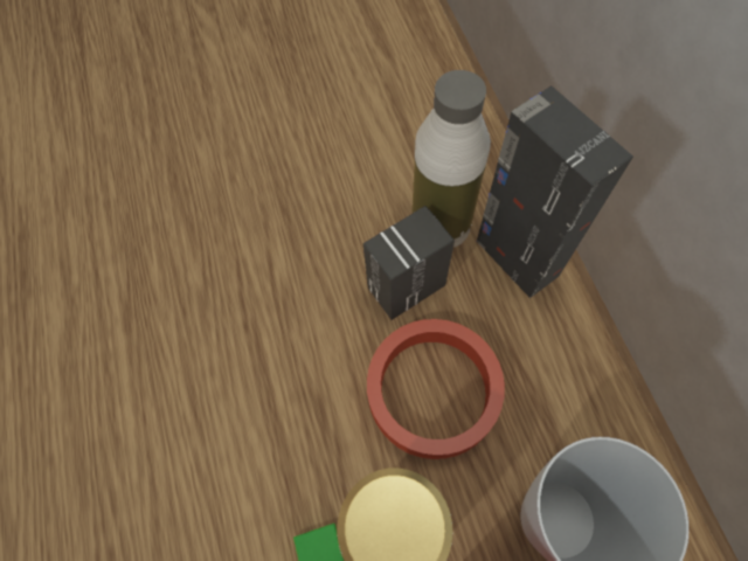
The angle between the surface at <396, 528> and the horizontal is 0°.
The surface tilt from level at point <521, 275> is 90°.
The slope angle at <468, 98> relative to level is 0°.
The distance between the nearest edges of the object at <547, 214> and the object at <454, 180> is 0.8 cm.
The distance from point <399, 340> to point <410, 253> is 6.9 cm.
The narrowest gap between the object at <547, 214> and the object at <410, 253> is 4.4 cm.
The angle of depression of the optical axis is 66°.
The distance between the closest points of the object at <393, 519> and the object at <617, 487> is 4.5 cm.
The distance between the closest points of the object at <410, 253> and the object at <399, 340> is 1.5 cm.
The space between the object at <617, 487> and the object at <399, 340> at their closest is 4.1 cm.
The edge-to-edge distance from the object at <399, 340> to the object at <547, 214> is 5.9 cm.
